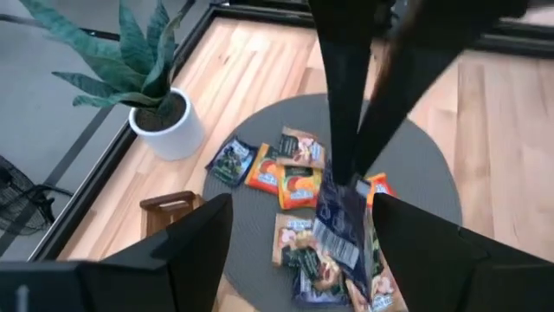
**Question:** Suppose the picture is spun 180°: on which side of the dark sachet @ (341, 208) does the potted plant @ (132, 65) land, right or left?
Options: right | left
**Answer:** right

**Question:** Which direction, left or right, is a sideways-moving arm going if it passes over the dark sachet @ (341, 208) before the potted plant @ (132, 65)?
Options: right | left
**Answer:** left

**Question:** After applying np.flipud to the image, which would appear higher, the dark sachet @ (341, 208) or the potted plant @ (132, 65)?
Options: the potted plant | the dark sachet
**Answer:** the dark sachet

**Question:** In a depth visualization where nearer surfaces are drawn brighter, which would appear brighter, the dark sachet @ (341, 208) or the potted plant @ (132, 65)?
Options: the potted plant | the dark sachet
**Answer:** the dark sachet

